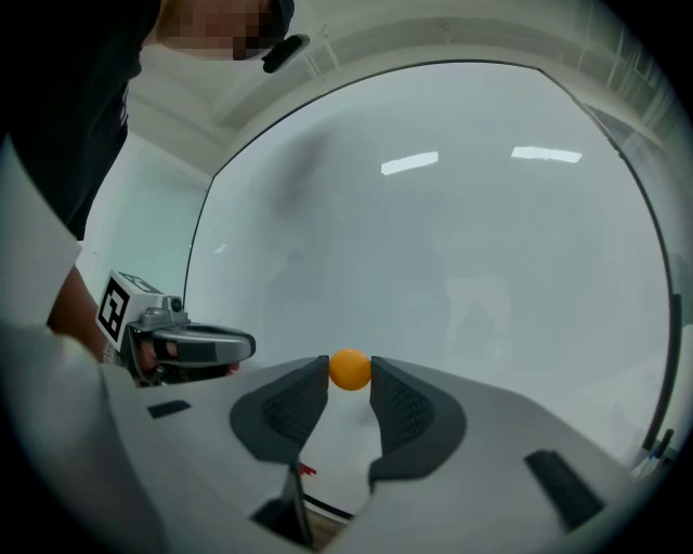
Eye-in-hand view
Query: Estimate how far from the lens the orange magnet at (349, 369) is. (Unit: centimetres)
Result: 10.2 centimetres
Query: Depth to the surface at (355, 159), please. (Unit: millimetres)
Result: 217 millimetres
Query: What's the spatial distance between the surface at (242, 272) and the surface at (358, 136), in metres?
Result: 0.326 metres
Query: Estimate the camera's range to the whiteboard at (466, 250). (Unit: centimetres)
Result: 14.4 centimetres
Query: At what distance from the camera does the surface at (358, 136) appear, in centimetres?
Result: 22.3 centimetres
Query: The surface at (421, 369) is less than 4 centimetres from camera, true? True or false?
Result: false
